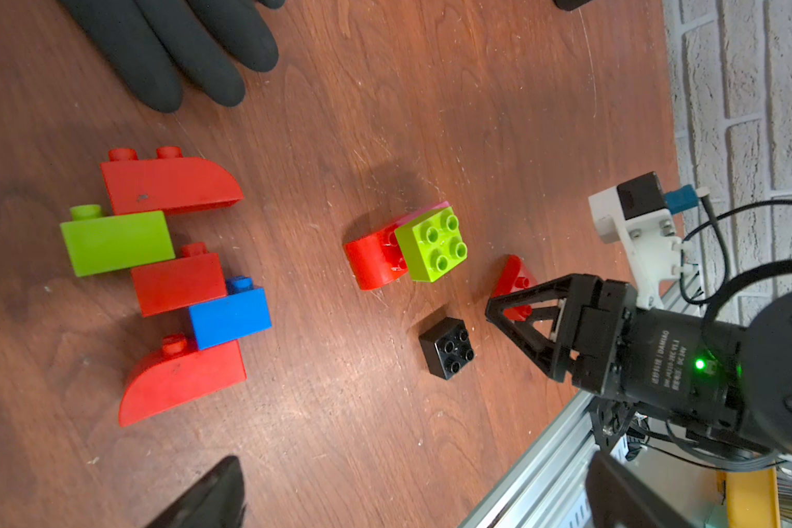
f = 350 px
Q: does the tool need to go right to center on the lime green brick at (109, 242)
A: no
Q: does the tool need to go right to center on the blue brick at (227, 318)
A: no
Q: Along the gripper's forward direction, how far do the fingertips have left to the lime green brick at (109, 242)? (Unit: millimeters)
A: Estimated 61 mm.
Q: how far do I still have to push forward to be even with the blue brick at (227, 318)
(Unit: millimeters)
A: 69 mm along the approach axis.
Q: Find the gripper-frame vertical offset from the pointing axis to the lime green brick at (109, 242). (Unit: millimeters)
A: You'd move 35 mm up.
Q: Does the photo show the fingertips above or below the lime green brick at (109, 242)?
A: In the photo, the fingertips are below the lime green brick at (109, 242).
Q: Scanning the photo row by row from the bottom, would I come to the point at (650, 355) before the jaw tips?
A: No.
